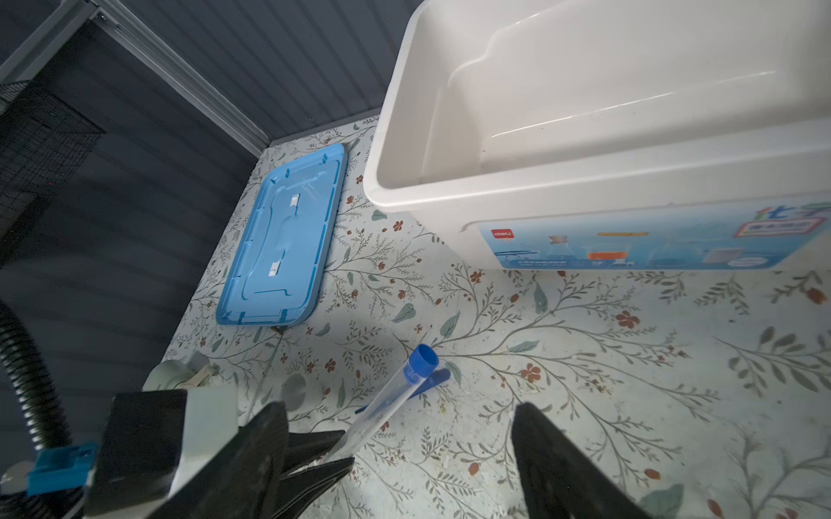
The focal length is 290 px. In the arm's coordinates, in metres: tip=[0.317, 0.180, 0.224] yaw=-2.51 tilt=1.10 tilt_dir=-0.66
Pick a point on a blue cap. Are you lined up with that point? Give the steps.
Blue cap: pixel (422, 357)
Going straight down, the gripper lands at: (515, 435)
Offset right in the picture ≈ -0.018 m
Offset up in the picture ≈ 0.033 m
Picture right, in the arm's axes = (cos(yaw), sin(yaw)) = (cos(-2.51), sin(-2.51)) = (-0.807, -0.590)
Picture up, in the arm's axes = (-sin(yaw), cos(yaw)) = (0.590, -0.807)
Move = offset right × picture right + offset up × picture up = -0.018 × (-0.807, -0.590) + 0.033 × (0.590, -0.807) = (0.034, -0.016) m
Goal = tip + move = (0.317, 0.180) + (0.034, -0.016) = (0.351, 0.164) m
Distance to move = √(0.034² + (-0.016)²) = 0.038 m
Lined up (within 0.02 m)? 0.038 ≥ 0.02, so no
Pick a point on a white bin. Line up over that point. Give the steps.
White bin: pixel (593, 134)
Going straight down, the gripper lands at: (515, 435)
Offset right in the picture ≈ 0.145 m
Offset up in the picture ≈ 0.267 m
Picture right, in the arm's axes = (cos(yaw), sin(yaw)) = (cos(-2.51), sin(-2.51)) = (-0.807, -0.590)
Picture up, in the arm's axes = (-sin(yaw), cos(yaw)) = (0.590, -0.807)
Move = offset right × picture right + offset up × picture up = 0.145 × (-0.807, -0.590) + 0.267 × (0.590, -0.807) = (0.041, -0.301) m
Goal = tip + move = (0.317, 0.180) + (0.041, -0.301) = (0.358, -0.121) m
Distance to move = √(0.041² + (-0.301)²) = 0.304 m
Lined up to begin with (within 0.02 m)? 0.304 ≥ 0.02, so no
